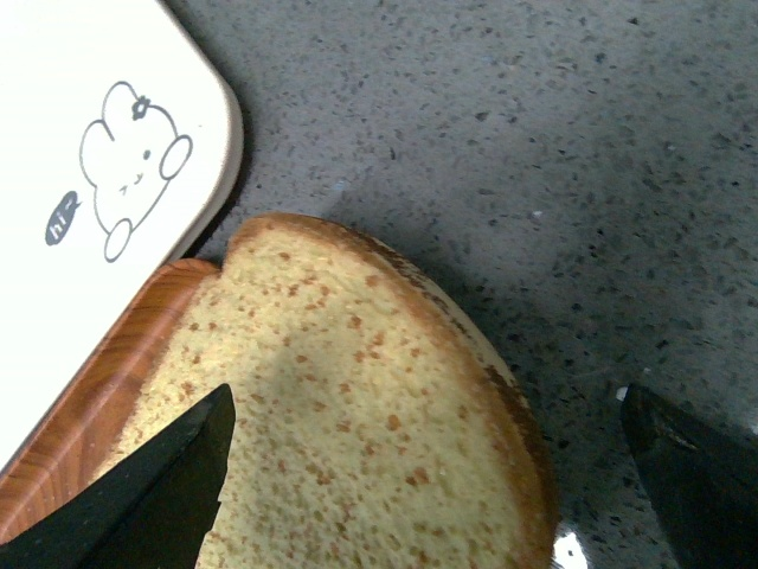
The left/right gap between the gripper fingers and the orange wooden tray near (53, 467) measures 6.1 in left.
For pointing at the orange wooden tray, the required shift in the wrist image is down.
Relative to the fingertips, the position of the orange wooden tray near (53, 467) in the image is lower.
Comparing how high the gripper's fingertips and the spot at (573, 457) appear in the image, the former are higher.
